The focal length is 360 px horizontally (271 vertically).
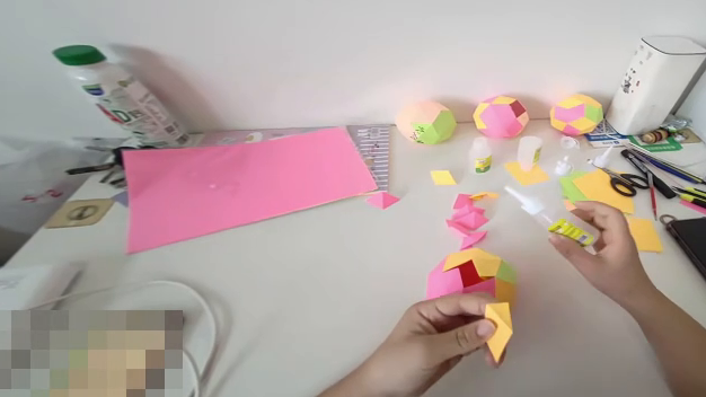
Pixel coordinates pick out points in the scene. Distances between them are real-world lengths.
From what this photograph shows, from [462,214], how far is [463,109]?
25.5 cm

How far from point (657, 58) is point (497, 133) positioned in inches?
11.47

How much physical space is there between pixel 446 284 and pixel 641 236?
29.4 centimetres

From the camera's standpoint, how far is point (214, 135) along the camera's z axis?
0.76 m

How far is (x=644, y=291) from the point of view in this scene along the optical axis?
0.871 ft

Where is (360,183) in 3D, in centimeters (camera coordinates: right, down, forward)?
(1.3, -3.0, 57.3)

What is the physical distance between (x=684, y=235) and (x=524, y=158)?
0.27 metres

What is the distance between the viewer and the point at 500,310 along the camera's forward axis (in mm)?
254

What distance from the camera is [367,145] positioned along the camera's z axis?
64.3cm

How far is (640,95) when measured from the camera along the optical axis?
459mm

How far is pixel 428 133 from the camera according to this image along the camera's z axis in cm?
56.2

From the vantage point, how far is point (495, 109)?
0.54 meters

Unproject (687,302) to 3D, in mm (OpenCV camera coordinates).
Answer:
(358, 164, 312)

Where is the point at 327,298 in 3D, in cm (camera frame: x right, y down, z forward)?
(-2.1, 14.4, 45.0)

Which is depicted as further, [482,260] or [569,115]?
[569,115]

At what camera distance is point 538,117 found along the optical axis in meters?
0.59

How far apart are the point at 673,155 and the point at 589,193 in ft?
0.72

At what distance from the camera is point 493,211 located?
476 millimetres

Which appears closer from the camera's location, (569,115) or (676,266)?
(676,266)

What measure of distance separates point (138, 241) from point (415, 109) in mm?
415
